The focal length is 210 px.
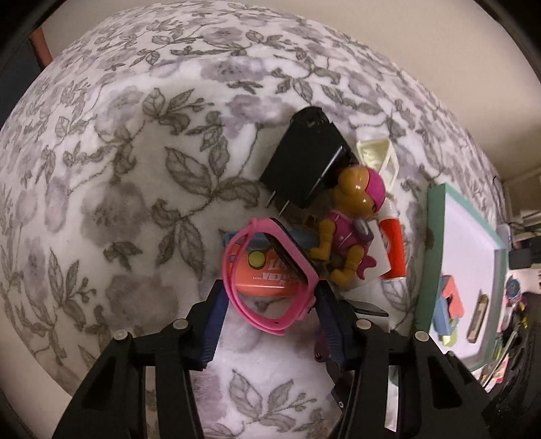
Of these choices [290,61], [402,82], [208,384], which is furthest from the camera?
[402,82]

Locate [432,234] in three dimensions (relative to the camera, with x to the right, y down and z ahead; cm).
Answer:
(17.3, 0.3, 17.1)

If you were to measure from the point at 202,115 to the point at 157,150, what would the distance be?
0.169 feet

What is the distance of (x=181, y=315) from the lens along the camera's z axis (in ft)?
0.426

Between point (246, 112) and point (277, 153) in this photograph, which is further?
point (246, 112)

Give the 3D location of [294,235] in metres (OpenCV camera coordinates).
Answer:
(0.016, 0.002, 0.132)

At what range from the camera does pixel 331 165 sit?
0.402 ft

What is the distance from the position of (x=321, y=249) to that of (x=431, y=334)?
19.6 cm

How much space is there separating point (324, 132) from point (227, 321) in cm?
16.1

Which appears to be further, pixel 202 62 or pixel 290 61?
pixel 290 61

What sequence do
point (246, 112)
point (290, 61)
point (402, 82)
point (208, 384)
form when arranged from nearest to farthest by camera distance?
point (208, 384) < point (246, 112) < point (290, 61) < point (402, 82)

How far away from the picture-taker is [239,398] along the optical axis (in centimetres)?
12.4

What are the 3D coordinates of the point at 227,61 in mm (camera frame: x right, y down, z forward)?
(-48, -194, 174)

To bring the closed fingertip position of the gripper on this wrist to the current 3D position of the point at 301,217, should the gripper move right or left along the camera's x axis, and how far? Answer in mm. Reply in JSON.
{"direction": "right", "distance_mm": 25}

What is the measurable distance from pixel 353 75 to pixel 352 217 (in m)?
0.240

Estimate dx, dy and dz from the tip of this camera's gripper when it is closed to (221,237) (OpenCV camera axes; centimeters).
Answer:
(-3.4, -3.1, 1.5)

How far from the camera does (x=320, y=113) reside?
14.5cm

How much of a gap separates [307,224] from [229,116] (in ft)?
0.395

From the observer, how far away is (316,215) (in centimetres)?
16.2

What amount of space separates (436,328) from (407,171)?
0.609 ft

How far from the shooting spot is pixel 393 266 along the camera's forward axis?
0.144 m

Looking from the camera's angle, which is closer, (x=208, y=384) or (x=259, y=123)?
(x=208, y=384)

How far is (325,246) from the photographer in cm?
11.5

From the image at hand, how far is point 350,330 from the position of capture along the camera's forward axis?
0.239 ft

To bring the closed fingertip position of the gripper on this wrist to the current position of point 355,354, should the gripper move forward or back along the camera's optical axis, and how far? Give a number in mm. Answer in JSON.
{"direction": "back", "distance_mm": 68}

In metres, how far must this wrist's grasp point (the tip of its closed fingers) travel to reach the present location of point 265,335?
0.042

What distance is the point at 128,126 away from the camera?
14.5 centimetres
